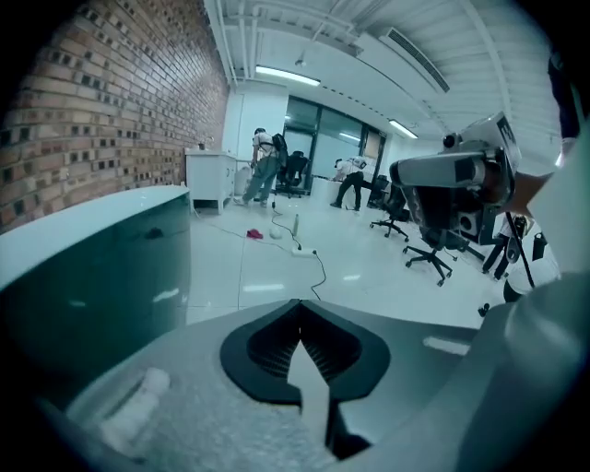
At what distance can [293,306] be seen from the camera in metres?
0.10

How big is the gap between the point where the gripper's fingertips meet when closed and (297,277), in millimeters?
816

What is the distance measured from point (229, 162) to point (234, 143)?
1445mm

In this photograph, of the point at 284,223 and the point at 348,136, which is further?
the point at 348,136

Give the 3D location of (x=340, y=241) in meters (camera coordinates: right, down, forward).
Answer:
(0.483, 0.110, 1.504)

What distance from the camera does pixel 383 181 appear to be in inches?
156.83

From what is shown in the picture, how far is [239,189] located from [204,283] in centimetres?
236.4

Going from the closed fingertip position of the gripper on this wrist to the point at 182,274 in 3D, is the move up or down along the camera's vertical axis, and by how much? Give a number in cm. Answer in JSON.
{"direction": "down", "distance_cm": 14.7}

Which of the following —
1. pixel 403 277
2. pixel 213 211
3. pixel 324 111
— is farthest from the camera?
pixel 324 111

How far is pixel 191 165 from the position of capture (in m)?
1.31

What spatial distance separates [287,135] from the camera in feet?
10.43

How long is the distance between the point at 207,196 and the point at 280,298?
154.8 centimetres

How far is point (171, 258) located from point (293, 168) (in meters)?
3.00

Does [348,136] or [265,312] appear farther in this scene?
[348,136]

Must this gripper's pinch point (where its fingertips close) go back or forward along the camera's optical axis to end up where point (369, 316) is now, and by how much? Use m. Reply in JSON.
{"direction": "back", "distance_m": 0.039}

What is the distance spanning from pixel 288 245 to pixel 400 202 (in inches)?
66.47

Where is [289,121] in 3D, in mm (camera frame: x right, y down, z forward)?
(-182, -2808, 3014)

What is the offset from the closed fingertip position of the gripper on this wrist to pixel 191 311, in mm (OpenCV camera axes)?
(-515, 331, 410)

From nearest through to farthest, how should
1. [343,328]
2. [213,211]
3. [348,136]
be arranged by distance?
[343,328], [213,211], [348,136]

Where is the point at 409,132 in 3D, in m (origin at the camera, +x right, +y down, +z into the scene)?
(2.976, -2.619, 2.605)

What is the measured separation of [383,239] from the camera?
1.78m

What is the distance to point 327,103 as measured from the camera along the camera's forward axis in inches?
114.02

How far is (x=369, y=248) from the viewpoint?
1.44 metres

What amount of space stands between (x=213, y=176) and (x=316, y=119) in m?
3.25

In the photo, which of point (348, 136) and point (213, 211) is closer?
point (213, 211)

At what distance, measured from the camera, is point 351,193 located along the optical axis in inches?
118.88

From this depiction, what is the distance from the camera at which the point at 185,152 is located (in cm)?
121.6
